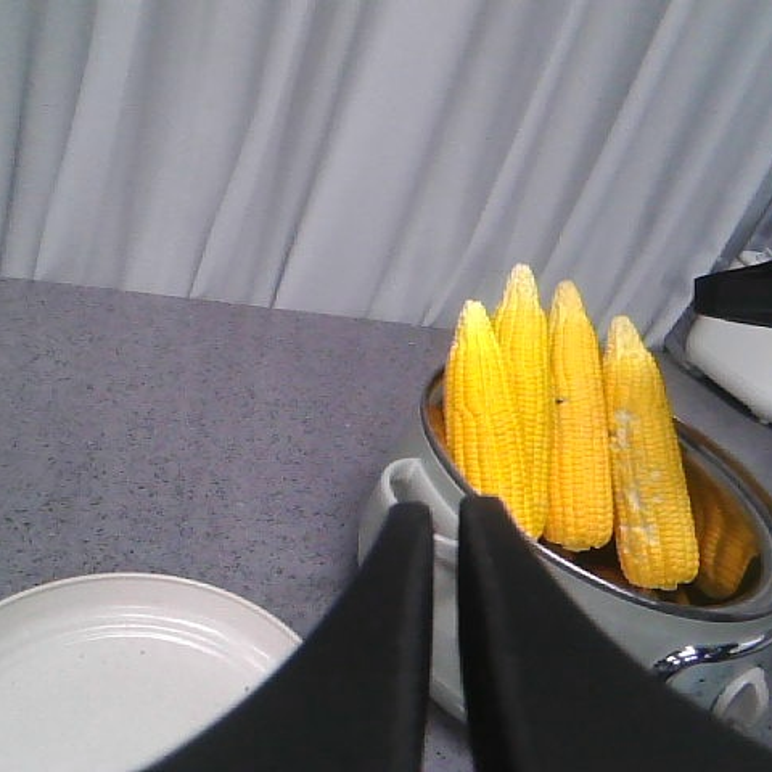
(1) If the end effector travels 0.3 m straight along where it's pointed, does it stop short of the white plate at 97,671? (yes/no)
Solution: no
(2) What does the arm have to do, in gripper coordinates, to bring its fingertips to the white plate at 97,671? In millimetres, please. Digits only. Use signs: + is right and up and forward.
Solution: (-160, -210, 202)
